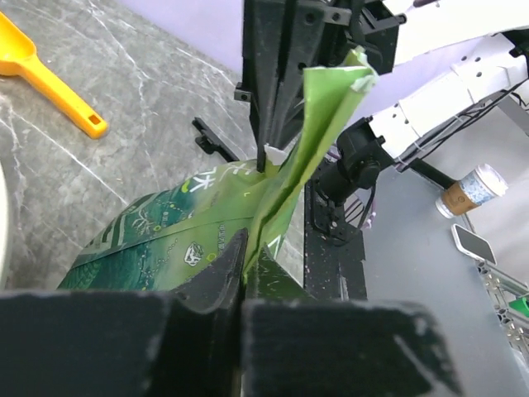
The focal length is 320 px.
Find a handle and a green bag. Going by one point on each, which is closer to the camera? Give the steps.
Handle: at (39, 76), depth: about 37.4 cm
Green bag: at (171, 231), depth: about 22.9 cm
Depths: 22.9 < 37.4
Closer: green bag
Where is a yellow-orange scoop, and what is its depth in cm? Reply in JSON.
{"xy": [19, 59], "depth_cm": 37.2}
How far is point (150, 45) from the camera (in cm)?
59.4
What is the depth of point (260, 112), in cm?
24.3
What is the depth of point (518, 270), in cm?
127.6
